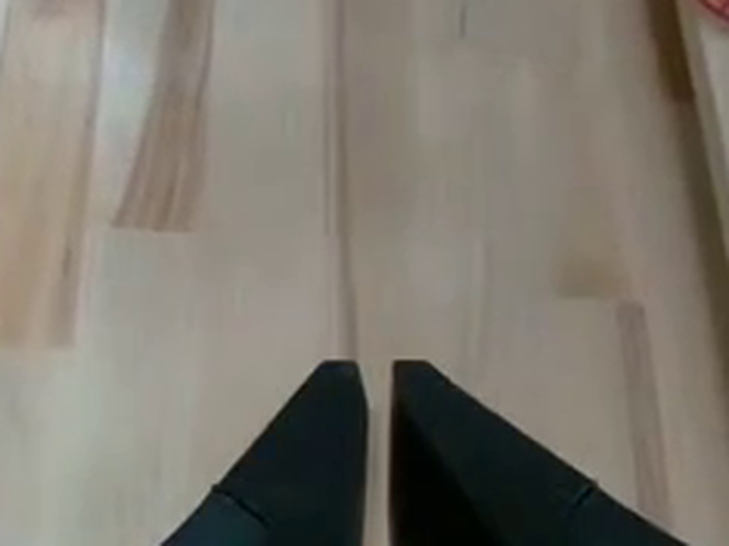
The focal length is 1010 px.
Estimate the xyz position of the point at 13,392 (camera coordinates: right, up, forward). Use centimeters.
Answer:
(-12.3, -4.2, 34.6)

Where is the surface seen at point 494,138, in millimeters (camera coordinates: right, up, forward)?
(54, 57, 425)

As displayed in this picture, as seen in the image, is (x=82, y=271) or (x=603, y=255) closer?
(x=82, y=271)

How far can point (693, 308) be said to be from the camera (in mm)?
412

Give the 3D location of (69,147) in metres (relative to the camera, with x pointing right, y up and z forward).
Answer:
(-0.115, 0.049, 0.385)

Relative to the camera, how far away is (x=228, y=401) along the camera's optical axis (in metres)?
0.361

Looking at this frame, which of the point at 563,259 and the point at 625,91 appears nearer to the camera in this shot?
the point at 563,259

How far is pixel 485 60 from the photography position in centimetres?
44.0

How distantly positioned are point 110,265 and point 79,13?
114 millimetres

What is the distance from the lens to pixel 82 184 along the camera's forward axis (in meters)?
0.380

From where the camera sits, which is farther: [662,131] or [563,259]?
[662,131]

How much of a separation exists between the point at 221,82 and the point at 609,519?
35.9 centimetres

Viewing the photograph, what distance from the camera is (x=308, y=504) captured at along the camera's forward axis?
72 millimetres

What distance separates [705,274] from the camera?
42.0 centimetres

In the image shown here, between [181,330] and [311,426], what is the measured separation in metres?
0.285

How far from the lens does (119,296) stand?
0.367m

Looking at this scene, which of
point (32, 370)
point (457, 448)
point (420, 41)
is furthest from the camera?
point (420, 41)

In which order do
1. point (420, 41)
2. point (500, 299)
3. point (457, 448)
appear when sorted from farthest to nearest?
point (420, 41), point (500, 299), point (457, 448)

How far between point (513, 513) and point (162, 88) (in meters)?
0.356

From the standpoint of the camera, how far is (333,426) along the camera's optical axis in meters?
0.088

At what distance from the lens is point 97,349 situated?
1.173ft

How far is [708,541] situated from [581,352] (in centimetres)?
8.0
